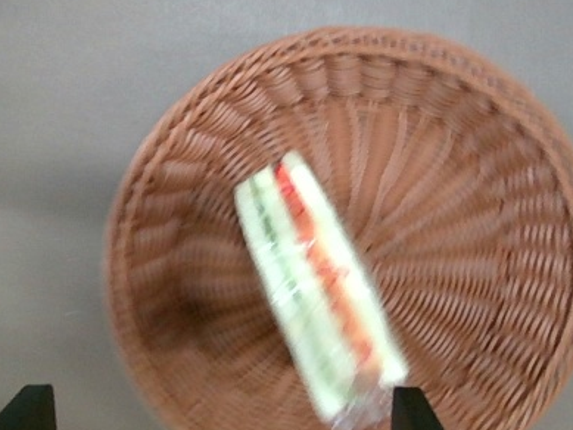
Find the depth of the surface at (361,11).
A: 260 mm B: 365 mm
B: 365 mm
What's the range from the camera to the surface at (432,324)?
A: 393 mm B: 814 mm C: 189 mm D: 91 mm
A: 393 mm
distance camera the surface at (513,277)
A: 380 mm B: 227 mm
A: 380 mm
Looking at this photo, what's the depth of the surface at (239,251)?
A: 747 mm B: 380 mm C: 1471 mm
B: 380 mm
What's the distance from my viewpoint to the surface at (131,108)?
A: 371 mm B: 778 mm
A: 371 mm
